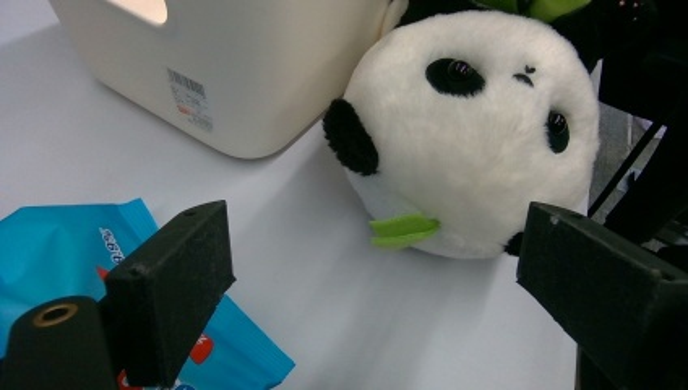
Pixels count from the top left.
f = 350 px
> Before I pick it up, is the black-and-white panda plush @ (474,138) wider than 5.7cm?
Yes
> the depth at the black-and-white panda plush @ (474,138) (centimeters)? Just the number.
14.4
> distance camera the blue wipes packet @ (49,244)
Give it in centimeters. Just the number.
12.0
